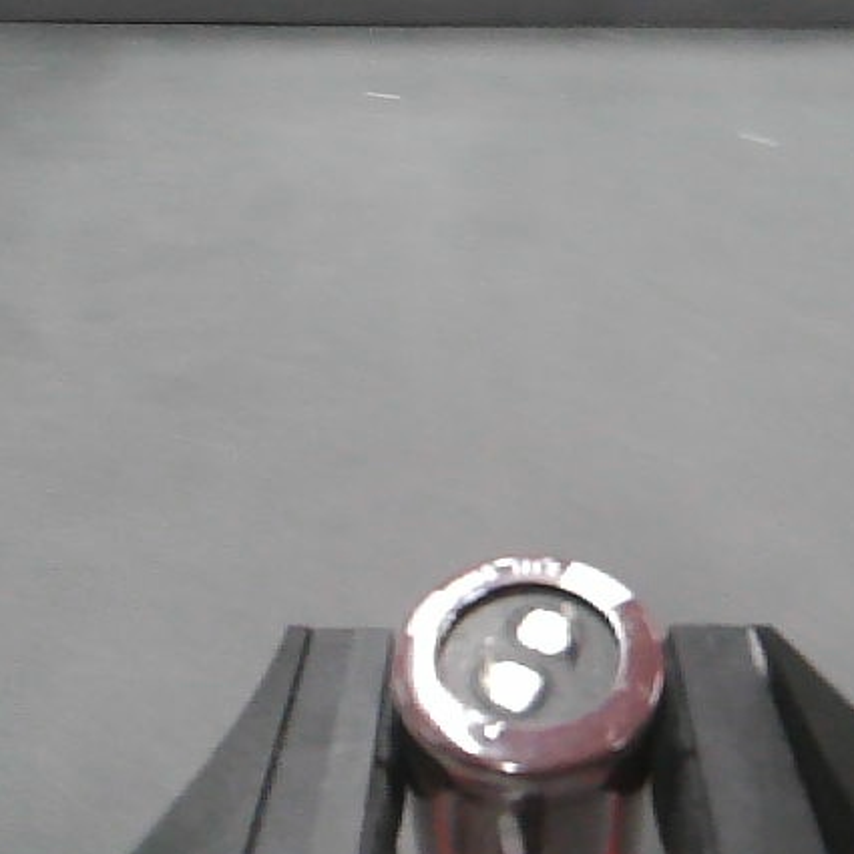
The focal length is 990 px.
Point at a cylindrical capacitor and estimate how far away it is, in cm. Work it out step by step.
Position in the image: (525, 682)
Endpoints: (414, 750), (635, 750)
Span in pixels = 635 - 414 = 221 px
Actual span ≈ 2.1 cm
Depth = focal length · actual span / span in pixels = 990 · 2.1 / 221 = 9.4 cm
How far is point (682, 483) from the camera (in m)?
0.56
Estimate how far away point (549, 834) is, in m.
0.10
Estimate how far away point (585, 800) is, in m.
0.10
